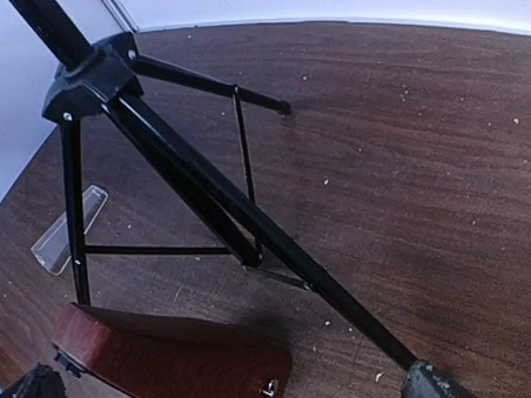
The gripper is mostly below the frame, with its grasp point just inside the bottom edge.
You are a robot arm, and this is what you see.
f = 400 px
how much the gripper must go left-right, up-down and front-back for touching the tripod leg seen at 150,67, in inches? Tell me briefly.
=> The fingertips need to go 2.0in left, 2.1in up and 7.8in forward.
